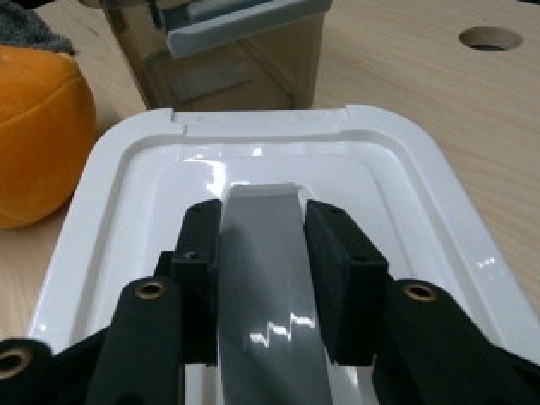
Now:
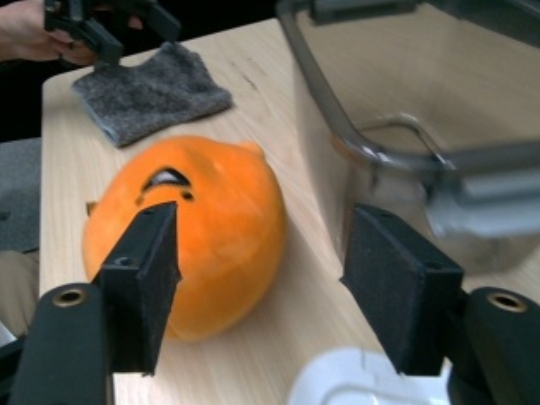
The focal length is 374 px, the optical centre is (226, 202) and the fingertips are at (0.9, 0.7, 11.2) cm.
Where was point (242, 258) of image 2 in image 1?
[23, 115]
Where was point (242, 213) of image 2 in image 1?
[21, 82]
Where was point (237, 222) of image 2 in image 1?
[14, 88]
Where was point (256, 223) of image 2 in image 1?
[37, 90]
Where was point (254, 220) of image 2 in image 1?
[35, 87]
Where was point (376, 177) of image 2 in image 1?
[120, 13]
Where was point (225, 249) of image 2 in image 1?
[2, 109]
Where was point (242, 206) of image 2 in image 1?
[22, 78]
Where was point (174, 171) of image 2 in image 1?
out of view
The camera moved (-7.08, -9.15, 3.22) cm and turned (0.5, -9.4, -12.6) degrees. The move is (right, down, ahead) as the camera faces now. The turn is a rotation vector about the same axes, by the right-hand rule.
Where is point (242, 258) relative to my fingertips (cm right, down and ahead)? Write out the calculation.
Match in image 1: (23, 115)
Lens distortion: small
With the camera's turn undone = (23, 115) rotated by (-0.5, 9.4, 12.6) degrees = (118, 91)
Parallax in y = 91 - 258 = -167 px
Pixels from centre = 91 - 202 = -111 px
Depth = (focal length * move down - pixels from centre * move ahead) / parallax = (374 * (-9.15) - (-111) * 3.22) / (-167) = (-3422.1 - (-357.42)) / (-167) = -3064.68 / (-167) = 18.4 cm
Right of the camera = (x - centre x) * depth / focal length = (242 - 226) * 18.4 / 374 = 0.8 cm
Down from the camera = (y - centre y) * depth / focal length = (258 - 202) * 18.4 / 374 = 2.8 cm
From the fingertips = (right, down, depth) - fingertips = (0.8, 2.8, 18.4) - (0.9, 0.7, 11.2) = (-0.1, 2.1, 7.2) cm
If I closed now, would that point be between the fingertips? no
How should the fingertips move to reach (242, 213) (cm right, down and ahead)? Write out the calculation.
Match in image 1: (21, 82)
Lens distortion: small
With the camera's turn undone = (21, 82) rotated by (-0.5, 9.4, 12.6) degrees = (123, 61)
Parallax in y = 61 - 213 = -152 px
Pixels from centre = 61 - 202 = -141 px
Depth = (focal length * move down - pixels from centre * move ahead) / parallax = (374 * (-9.15) - (-141) * 3.22) / (-152) = (-3422.1 - (-454.02)) / (-152) = -2968.08 / (-152) = 19.5 cm
Right of the camera = (x - centre x) * depth / focal length = (242 - 226) * 19.5 / 374 = 0.8 cm
Down from the camera = (y - centre y) * depth / focal length = (213 - 202) * 19.5 / 374 = 0.6 cm
From the fingertips = (right, down, depth) - fingertips = (0.8, 0.6, 19.5) - (0.9, 0.7, 11.2) = (-0.1, -0.1, 8.3) cm
If I closed now, would that point be between the fingertips? no
